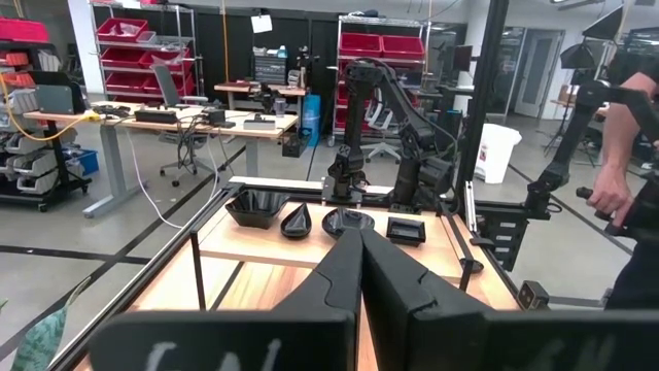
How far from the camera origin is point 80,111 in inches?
89.98

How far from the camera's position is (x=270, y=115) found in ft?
8.020

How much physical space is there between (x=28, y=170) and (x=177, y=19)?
224.6 centimetres

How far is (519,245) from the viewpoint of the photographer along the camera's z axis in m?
1.021

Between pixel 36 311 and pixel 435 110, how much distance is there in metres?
3.645

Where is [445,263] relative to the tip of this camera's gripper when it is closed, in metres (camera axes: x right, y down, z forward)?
(0.161, 0.094, 0.395)

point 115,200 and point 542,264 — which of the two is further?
point 115,200

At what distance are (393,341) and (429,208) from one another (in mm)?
843

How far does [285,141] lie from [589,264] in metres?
2.272

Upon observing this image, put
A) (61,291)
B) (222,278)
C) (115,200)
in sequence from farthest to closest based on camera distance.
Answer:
(115,200) > (61,291) > (222,278)

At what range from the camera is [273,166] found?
339.9 cm

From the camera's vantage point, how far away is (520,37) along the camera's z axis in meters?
4.658

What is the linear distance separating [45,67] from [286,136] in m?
1.750

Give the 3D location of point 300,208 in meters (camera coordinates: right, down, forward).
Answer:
(-0.057, 0.035, 0.594)

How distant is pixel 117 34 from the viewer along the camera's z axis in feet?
11.828

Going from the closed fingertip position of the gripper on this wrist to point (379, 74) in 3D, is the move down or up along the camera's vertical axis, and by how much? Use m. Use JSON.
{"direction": "up", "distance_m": 0.306}

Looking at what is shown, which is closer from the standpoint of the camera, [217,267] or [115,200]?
[217,267]

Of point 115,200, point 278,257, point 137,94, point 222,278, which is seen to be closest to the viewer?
point 278,257

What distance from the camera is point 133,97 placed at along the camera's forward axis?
3668 millimetres

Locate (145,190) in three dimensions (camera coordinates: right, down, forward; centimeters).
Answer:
(-162.5, 1.2, 288.6)

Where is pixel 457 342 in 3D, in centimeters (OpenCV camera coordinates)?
(1.6, 2.0, 4.3)

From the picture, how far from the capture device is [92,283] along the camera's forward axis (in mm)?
1801

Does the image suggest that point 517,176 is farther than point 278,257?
Yes

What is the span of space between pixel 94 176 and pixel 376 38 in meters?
3.197

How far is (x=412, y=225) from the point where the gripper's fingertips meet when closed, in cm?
48.3

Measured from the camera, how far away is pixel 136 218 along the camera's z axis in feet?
8.090

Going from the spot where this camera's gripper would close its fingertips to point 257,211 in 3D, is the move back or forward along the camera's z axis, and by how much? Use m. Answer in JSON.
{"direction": "forward", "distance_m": 0.445}
